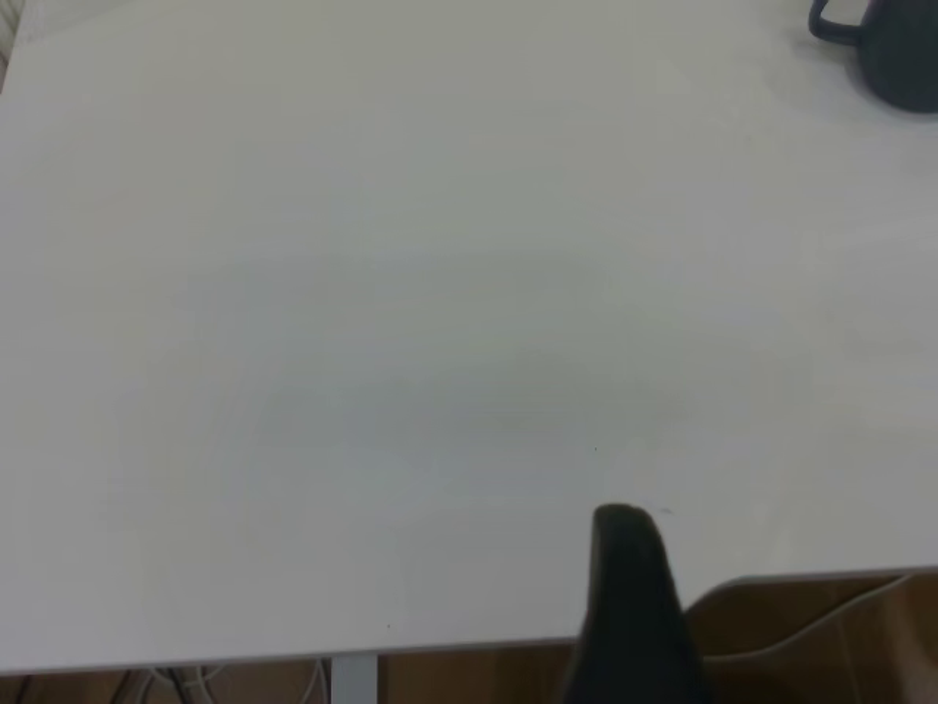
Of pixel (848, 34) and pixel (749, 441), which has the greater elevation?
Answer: pixel (848, 34)
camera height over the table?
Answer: about 47.6 centimetres
